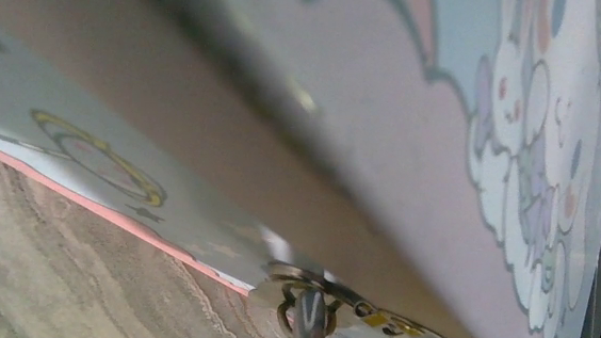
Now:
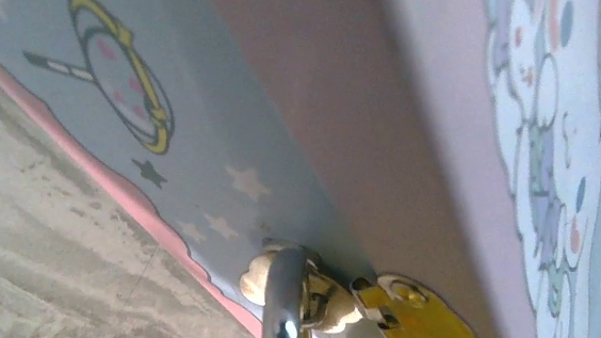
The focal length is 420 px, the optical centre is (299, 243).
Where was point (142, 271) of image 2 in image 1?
out of view
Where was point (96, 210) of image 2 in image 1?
out of view
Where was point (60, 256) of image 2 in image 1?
out of view
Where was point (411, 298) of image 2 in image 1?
moved
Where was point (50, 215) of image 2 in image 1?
out of view
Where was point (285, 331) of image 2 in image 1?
moved
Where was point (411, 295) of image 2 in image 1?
moved
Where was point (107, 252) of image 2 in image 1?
out of view
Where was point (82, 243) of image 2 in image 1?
out of view
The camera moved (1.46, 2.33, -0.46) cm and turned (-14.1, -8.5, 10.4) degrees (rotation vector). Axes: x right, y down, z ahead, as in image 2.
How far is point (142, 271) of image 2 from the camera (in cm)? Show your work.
Same point in image 1: out of view, so can't triangulate
Depth ≈ 11.0 cm
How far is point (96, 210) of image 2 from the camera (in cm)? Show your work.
Same point in image 1: out of view, so can't triangulate
Depth ≈ 9.9 cm
